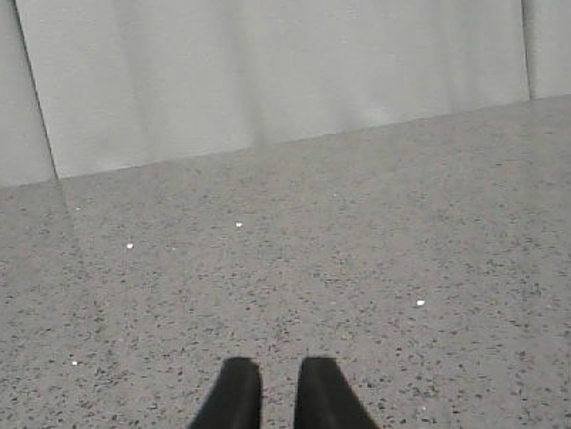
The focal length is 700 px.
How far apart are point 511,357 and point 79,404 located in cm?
18.2

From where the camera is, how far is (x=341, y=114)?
2.146 feet

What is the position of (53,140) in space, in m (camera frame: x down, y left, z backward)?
(-0.066, 0.206, -0.622)

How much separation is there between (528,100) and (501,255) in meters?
0.328

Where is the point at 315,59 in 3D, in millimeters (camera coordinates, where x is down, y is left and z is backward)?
(-141, -27, -637)

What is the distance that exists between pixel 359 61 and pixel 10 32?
0.301 metres

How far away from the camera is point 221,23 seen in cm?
60.8

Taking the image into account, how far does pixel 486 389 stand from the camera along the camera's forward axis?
0.881ft

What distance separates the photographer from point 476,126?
59.4 centimetres

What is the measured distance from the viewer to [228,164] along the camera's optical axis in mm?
602

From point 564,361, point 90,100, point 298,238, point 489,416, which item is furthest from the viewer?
point 90,100

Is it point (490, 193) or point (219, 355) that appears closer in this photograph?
point (219, 355)

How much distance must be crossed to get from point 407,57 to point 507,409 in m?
0.435

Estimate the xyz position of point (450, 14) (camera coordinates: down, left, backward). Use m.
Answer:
(-0.179, -0.148, -0.630)

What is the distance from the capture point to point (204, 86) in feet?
2.044

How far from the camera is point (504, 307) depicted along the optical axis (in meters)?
0.321

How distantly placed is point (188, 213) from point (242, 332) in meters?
0.181

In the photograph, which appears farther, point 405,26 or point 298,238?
point 405,26

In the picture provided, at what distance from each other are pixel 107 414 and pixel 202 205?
23.8 cm

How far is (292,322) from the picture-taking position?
33.7cm

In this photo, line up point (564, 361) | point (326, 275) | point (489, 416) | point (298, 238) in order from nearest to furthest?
point (489, 416) → point (564, 361) → point (326, 275) → point (298, 238)

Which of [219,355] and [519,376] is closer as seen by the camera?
[519,376]

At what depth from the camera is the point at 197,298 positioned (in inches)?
14.81
